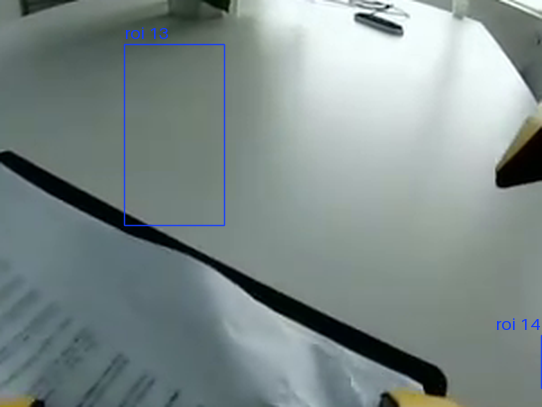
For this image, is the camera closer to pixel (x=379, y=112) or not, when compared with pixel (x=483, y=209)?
No.
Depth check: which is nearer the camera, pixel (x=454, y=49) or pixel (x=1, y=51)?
Pixel (x=1, y=51) is closer to the camera.
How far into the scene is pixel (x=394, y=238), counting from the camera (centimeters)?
Pixel (x=394, y=238) sits about 20.4 centimetres away.
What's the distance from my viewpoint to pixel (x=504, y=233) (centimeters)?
Its depth is about 22.0 centimetres.
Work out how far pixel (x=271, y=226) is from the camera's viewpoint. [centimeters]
20.1 centimetres from the camera.
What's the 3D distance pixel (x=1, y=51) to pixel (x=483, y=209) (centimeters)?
They're about 71.2 centimetres apart.
